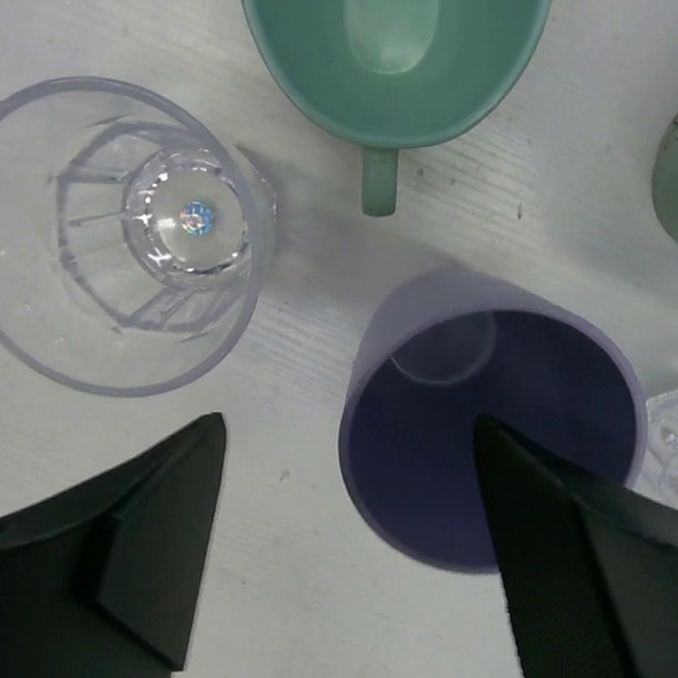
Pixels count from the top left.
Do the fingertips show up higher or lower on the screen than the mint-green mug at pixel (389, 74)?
In the frame, the fingertips appear lower than the mint-green mug at pixel (389, 74).
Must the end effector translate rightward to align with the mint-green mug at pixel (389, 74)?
Yes.
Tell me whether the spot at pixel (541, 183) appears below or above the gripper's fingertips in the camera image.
In the camera image, the spot at pixel (541, 183) is above the gripper's fingertips.
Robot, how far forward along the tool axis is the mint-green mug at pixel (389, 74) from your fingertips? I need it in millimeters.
Close to 127 millimeters.
